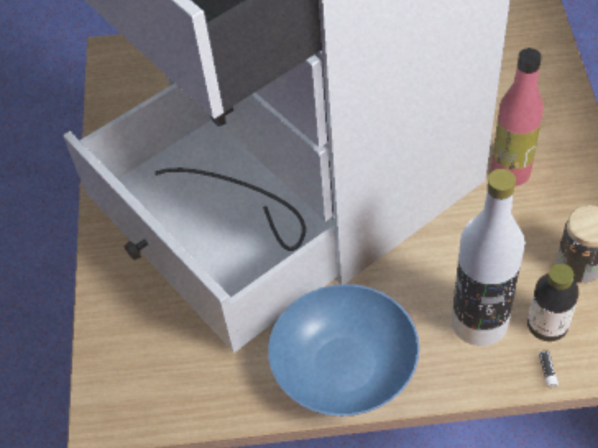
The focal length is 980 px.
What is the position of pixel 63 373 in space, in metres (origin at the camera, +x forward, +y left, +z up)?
(2.091, 0.505, -0.320)

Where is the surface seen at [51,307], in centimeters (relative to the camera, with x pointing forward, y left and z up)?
(219.5, 55.3, -18.8)

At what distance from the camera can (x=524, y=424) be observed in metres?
1.940

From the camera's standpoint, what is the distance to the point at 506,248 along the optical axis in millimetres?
1128

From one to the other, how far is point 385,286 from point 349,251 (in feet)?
0.275

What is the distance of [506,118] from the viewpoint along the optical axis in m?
1.344

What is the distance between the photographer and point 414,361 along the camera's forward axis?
1.229 metres

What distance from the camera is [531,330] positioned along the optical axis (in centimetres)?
128.8

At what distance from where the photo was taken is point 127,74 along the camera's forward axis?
64.69 inches

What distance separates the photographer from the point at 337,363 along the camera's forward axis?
1.282m

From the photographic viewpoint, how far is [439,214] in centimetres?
142.3

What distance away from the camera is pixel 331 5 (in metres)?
0.973

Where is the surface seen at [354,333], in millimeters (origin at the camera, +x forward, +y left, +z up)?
(1307, -74, -148)

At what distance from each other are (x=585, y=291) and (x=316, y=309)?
14.60 inches
